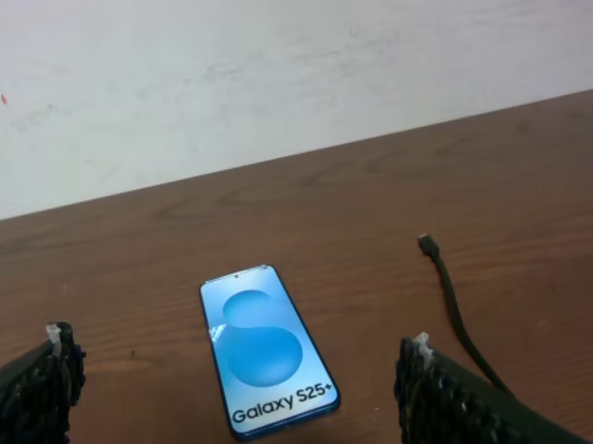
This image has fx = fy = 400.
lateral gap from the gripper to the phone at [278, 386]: Right: 0.026 metres.
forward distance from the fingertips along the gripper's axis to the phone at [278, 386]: 0.123 metres.
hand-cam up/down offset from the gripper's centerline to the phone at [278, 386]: Down: 0.147 metres.
